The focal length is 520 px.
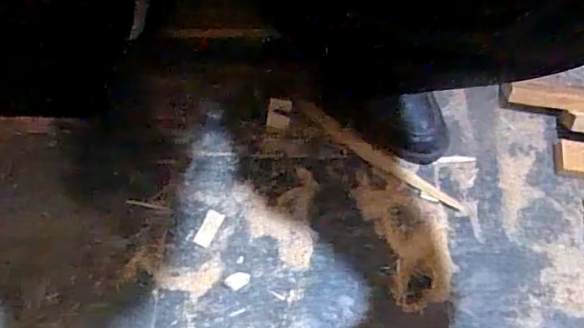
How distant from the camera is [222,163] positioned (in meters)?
0.595

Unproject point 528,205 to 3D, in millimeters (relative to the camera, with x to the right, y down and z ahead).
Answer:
(263, 46, 584)

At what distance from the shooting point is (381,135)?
59.7 centimetres

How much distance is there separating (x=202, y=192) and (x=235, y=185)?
0.037 metres

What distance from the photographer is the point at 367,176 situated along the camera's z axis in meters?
0.590

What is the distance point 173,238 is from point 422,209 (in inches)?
10.72

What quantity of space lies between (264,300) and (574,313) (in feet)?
1.035

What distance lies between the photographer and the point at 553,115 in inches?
24.55

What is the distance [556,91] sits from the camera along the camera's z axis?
66.3 centimetres

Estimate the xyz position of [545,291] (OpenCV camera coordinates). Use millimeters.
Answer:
(261, 132, 541)

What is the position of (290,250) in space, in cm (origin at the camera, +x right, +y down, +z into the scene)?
(-0.1, 9.2, 55.6)

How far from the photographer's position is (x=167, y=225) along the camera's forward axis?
0.565 metres

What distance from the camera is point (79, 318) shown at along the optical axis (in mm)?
526

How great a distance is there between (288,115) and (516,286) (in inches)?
12.11

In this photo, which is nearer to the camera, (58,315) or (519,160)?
(58,315)

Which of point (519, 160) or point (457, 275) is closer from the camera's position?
point (457, 275)

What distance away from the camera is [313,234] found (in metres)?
0.565

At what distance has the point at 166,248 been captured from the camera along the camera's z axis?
1.819ft

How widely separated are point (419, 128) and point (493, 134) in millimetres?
101
